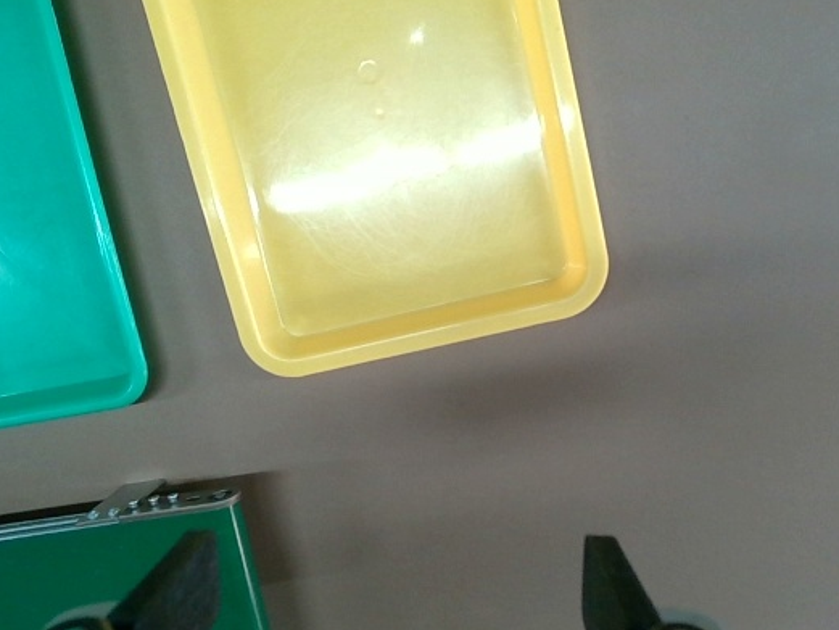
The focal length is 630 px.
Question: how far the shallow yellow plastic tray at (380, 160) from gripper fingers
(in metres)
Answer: 0.335 meters

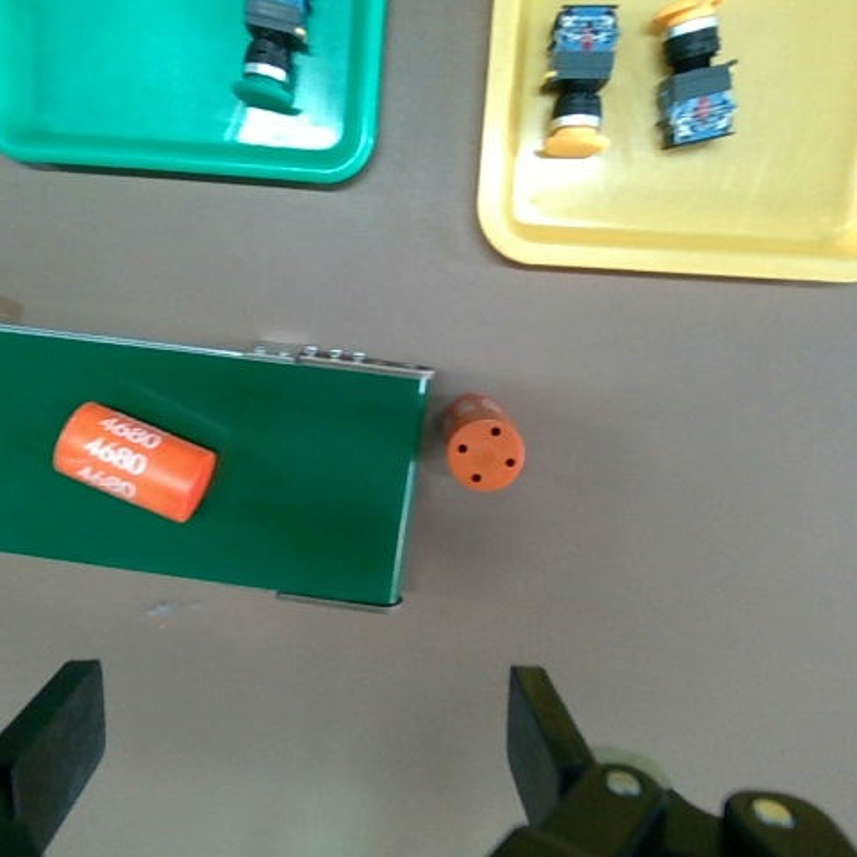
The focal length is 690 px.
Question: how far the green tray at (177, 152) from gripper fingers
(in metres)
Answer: 0.381 meters

